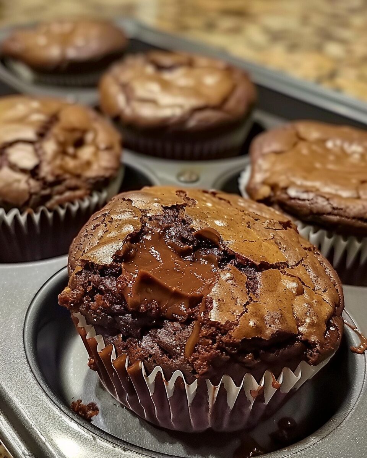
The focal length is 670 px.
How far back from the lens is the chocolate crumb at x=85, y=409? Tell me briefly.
Along the camera's viewing axis, the chocolate crumb at x=85, y=409 is 19.5 centimetres out.
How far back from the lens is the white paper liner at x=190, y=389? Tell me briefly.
Along the camera's viewing axis, the white paper liner at x=190, y=389 is 17.0 centimetres out.
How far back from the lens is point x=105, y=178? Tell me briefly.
Along the camera's viewing axis, point x=105, y=178 is 24.4 centimetres out.
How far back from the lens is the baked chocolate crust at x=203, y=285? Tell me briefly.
Along the camera's viewing axis, the baked chocolate crust at x=203, y=285 is 17.2 centimetres out.
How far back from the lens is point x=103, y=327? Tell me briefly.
Along the camera's viewing axis, point x=103, y=327 is 17.6 centimetres out.
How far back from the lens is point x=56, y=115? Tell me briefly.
Along the camera's viewing axis, point x=56, y=115 is 26.0 centimetres out.
